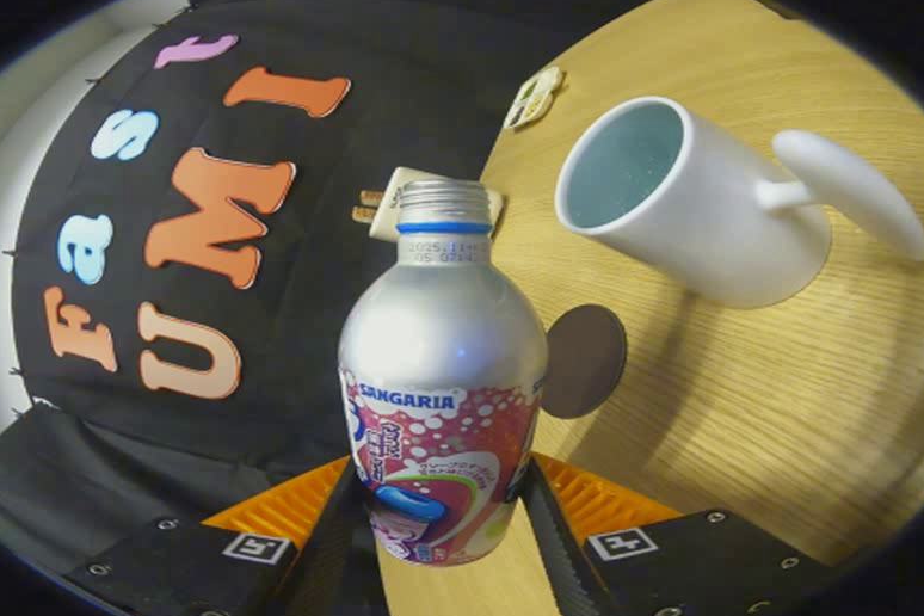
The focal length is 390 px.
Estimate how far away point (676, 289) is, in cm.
15.0
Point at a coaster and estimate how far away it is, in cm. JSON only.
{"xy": [584, 361], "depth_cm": 20.2}
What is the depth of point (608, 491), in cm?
9.9
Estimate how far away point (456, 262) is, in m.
0.102
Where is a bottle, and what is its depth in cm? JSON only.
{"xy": [443, 381], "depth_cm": 9.3}
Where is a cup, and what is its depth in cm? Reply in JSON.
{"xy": [682, 196], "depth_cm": 7.6}
